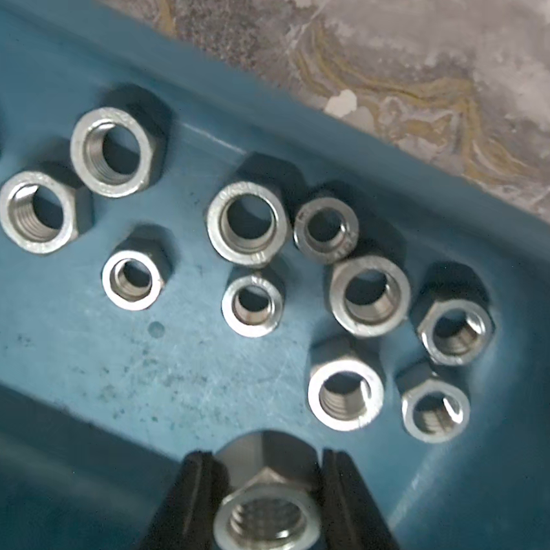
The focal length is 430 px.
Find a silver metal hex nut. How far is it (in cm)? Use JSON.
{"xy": [34, 236], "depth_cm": 13.2}
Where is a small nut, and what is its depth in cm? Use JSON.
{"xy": [435, 401], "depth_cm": 14.6}
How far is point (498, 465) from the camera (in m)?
0.139
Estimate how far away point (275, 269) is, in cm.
14.0
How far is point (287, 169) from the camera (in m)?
0.132
